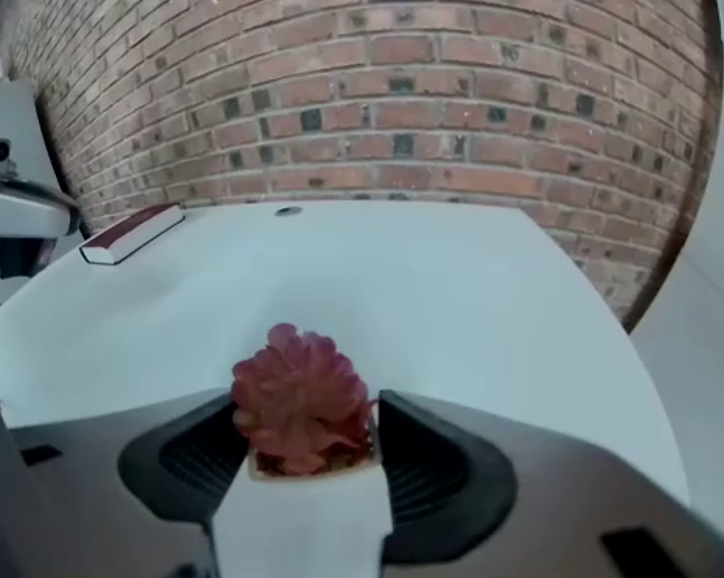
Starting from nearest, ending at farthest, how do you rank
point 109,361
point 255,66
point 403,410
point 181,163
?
point 403,410 < point 109,361 < point 255,66 < point 181,163

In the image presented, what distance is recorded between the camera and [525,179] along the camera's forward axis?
1.336 feet

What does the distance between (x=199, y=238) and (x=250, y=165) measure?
0.708ft

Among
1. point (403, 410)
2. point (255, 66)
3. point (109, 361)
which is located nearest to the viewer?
point (403, 410)

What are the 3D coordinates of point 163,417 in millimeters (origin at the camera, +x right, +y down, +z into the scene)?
(-69, 49, 60)

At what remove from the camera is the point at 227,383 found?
0.165 m

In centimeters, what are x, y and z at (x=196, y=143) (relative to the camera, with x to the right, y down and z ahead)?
(-39.3, -35.9, 42.0)

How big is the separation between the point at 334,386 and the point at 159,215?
1.828 ft

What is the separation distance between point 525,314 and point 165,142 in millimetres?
817

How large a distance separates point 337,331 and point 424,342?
3.04 inches

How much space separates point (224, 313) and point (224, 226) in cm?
27.1

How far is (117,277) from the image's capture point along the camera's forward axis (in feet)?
0.901

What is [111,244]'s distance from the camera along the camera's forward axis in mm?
281

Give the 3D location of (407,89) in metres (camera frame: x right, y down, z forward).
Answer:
(0.095, -0.346, 0.337)

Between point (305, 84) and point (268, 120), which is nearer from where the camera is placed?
point (305, 84)

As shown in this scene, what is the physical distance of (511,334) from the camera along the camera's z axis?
20.7 cm

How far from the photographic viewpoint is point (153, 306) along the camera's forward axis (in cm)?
22.6

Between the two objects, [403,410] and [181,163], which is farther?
[181,163]

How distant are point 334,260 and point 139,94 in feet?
2.338

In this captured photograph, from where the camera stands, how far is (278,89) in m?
0.347

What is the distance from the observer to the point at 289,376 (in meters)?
0.094

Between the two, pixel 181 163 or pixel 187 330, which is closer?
pixel 187 330

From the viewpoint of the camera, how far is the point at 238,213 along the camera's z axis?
0.459m
